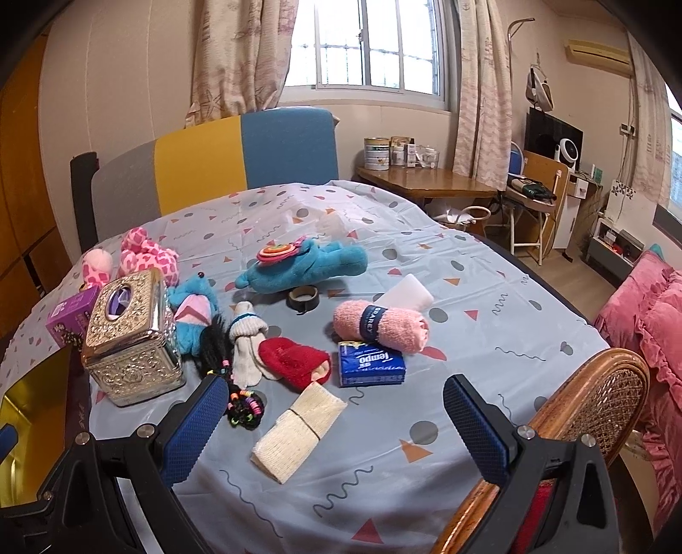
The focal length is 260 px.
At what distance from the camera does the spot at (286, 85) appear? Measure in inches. 39.9 in
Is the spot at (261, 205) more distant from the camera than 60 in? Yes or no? no
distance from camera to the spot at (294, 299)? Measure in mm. 401 mm
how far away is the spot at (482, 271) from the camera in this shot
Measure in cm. 47.7 cm
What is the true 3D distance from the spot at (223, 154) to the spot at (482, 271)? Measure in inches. 38.0 in
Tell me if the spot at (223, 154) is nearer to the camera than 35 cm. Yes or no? no
